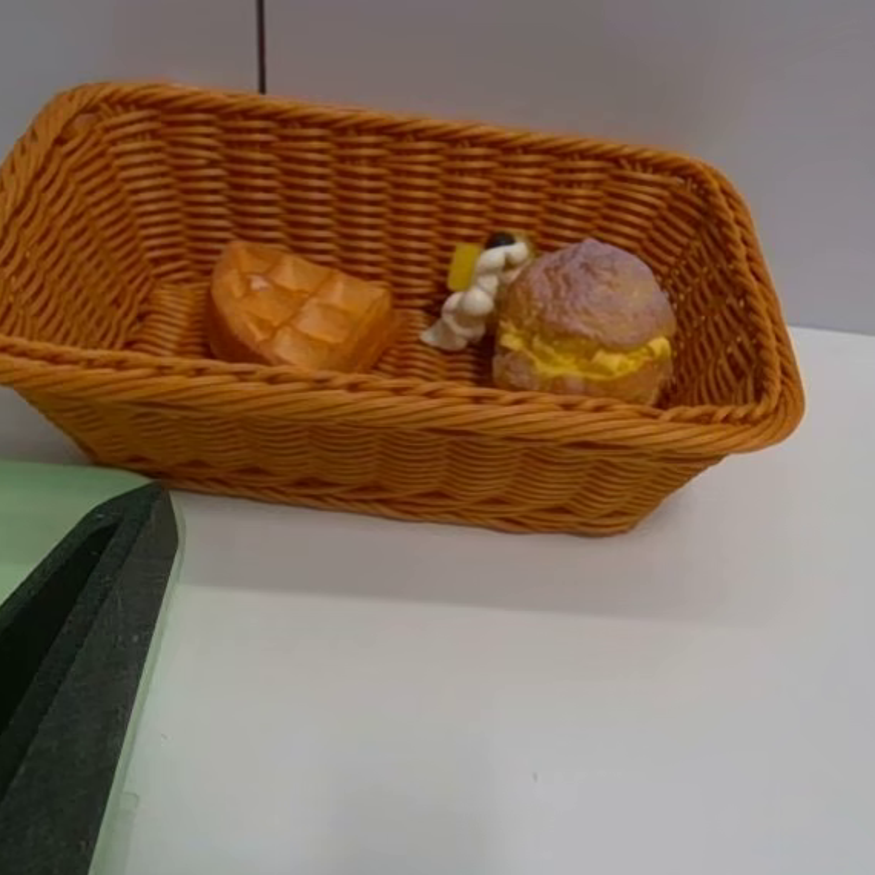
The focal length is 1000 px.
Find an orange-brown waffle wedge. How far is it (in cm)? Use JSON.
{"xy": [303, 316], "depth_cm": 40.2}
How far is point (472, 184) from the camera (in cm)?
45.9
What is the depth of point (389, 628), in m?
0.366
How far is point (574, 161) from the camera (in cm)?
45.2
